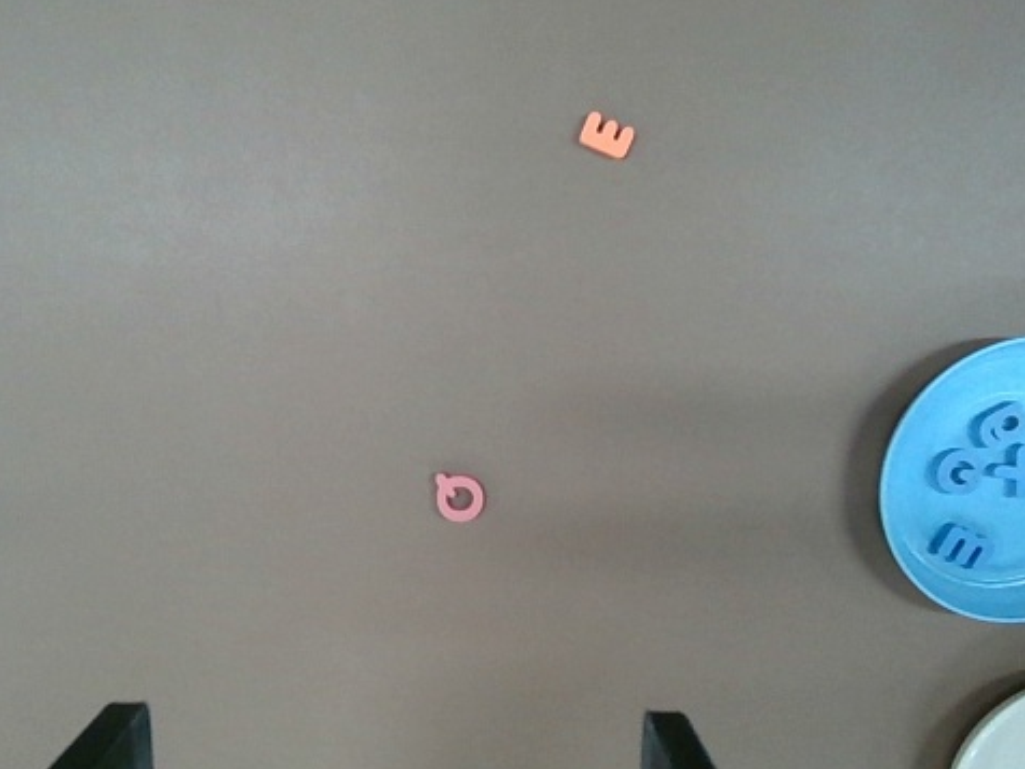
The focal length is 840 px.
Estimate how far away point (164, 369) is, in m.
0.570
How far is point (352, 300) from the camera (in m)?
0.560
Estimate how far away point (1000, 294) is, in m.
0.555
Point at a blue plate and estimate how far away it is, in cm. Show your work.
Location: (1006, 481)
Edges: (1006, 341), (1006, 621)
Size in pixels = 621 - 341 = 280 px
Real size ~ 19.5 cm
Depth = focal length * real size / size in pixels = 840 * 19.5 / 280 = 58.5 cm
